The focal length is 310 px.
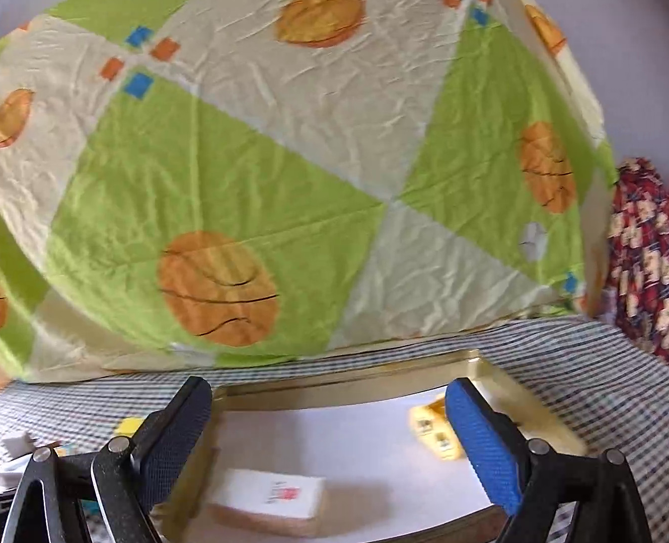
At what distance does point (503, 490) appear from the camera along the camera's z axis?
58 mm

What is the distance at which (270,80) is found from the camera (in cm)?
34.4

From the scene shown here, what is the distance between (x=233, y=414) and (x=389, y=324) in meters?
0.240

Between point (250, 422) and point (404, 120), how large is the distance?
41.3cm

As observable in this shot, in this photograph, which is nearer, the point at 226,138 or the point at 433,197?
the point at 226,138

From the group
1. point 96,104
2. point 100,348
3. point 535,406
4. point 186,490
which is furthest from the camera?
point 100,348

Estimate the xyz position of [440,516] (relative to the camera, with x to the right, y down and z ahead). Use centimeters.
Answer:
(7.6, 16.8, 15.6)

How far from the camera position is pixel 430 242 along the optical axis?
0.407 meters

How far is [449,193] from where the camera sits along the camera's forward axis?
1.315ft

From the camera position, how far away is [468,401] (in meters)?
0.090

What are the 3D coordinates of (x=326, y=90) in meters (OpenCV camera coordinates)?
(-0.009, -0.239, 0.357)

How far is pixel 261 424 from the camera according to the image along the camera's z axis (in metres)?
0.283

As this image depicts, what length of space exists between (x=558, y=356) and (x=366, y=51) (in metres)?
0.497

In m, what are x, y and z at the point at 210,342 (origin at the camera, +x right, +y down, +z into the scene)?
(-0.168, 0.094, 0.386)

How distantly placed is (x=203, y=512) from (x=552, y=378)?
1.298ft

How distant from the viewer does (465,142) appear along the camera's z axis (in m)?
0.393

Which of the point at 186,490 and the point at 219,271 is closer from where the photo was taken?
the point at 186,490

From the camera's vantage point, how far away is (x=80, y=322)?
37.0 cm

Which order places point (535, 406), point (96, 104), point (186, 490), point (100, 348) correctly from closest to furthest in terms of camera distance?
point (186, 490) → point (535, 406) → point (96, 104) → point (100, 348)

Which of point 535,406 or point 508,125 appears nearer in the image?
point 535,406

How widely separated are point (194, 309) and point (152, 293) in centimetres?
6.3

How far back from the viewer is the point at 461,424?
92mm

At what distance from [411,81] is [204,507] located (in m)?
0.538
